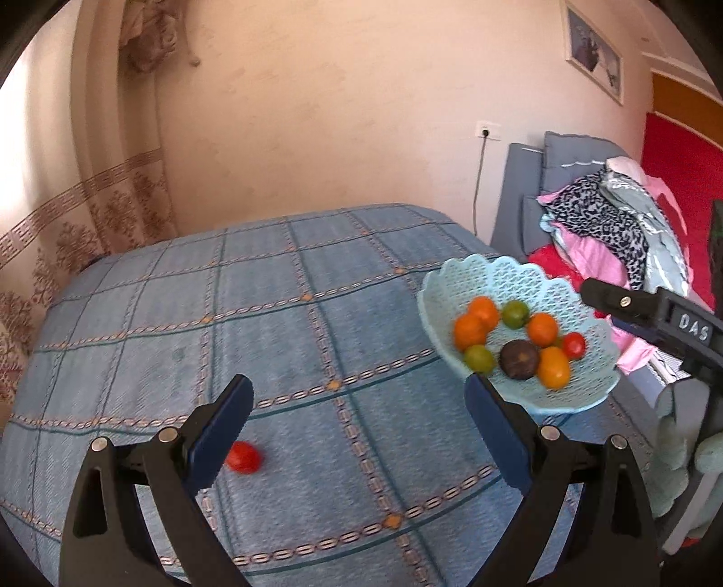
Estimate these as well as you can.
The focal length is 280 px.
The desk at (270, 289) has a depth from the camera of 33.8cm.
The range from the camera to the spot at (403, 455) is 18.4cm.
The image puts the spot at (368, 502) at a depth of 15.5cm.
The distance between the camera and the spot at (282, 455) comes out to 18.1cm.
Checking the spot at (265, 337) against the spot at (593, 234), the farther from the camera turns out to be the spot at (593, 234).
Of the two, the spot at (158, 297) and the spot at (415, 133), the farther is the spot at (415, 133).
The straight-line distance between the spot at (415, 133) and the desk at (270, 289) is 109.9cm.
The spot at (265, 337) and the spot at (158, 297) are 18.8cm apart.
